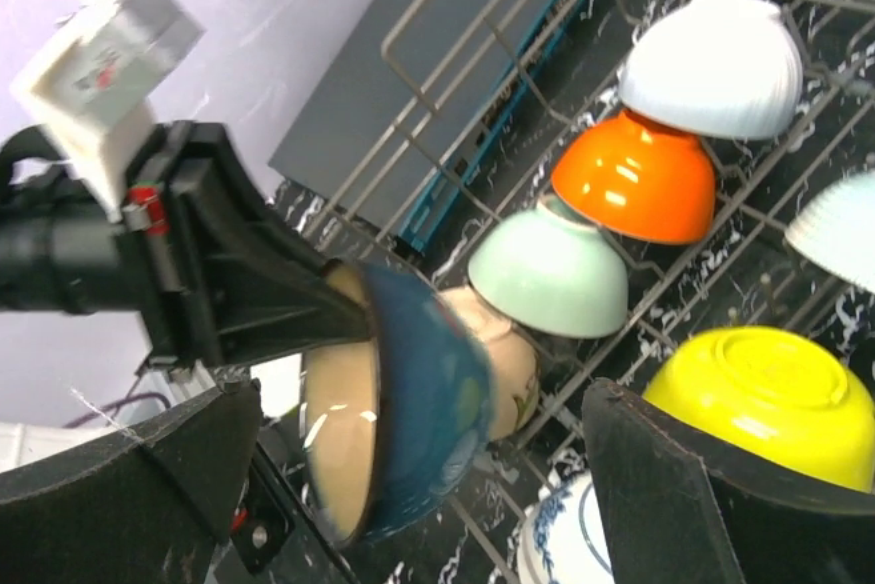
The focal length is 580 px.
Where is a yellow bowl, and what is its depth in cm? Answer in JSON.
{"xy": [750, 382], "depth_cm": 26.4}
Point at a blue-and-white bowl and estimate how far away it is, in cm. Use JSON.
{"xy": [561, 555], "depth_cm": 28.0}
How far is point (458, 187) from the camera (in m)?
0.597
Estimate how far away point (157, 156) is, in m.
0.226
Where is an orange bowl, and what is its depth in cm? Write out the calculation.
Position in the image: (631, 175)
Edge pixels: (567, 150), (715, 207)
Size in the image = √((715 - 567)² + (207 - 150)²) = 159 px
Real size ≈ 10.6 cm
Depth = focal length × real size / size in the image = 580 × 10.6 / 159 = 38.7 cm
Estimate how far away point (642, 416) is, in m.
0.112
